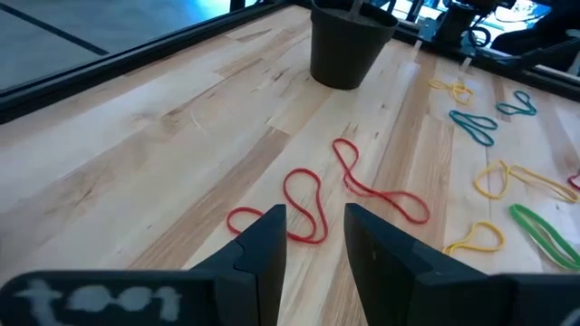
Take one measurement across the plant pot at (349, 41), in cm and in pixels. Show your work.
True size ≈ 9.8 cm
Opposite edges: (312, 44), (384, 45)
Apparent size = sqrt((384 - 312)^2 + (45 - 44)^2) = 72 px
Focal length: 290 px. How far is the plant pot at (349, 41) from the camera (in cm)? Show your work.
Depth = focal length * true size / apparent size = 290 * 9.8 / 72 = 39.5 cm
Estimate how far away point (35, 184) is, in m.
0.230
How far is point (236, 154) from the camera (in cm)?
29.5
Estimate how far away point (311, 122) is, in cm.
36.0
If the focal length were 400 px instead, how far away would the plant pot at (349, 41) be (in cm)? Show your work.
Depth = focal length * true size / apparent size = 400 * 9.8 / 72 = 54.4 cm
